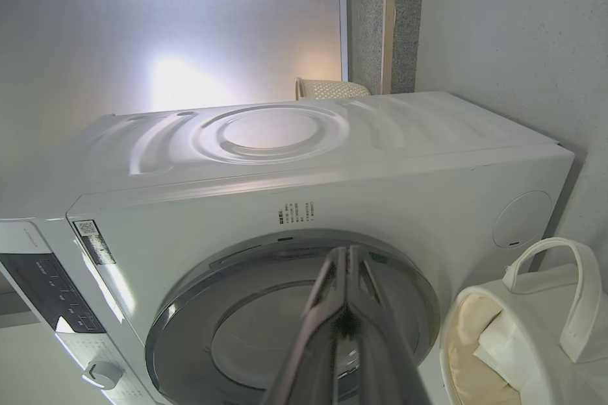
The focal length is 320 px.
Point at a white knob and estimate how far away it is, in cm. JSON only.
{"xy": [104, 374], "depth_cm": 53.9}
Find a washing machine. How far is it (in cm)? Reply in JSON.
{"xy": [158, 236], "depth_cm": 40.4}
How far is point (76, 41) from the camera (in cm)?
103.0
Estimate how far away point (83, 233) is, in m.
0.377
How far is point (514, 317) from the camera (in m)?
0.389
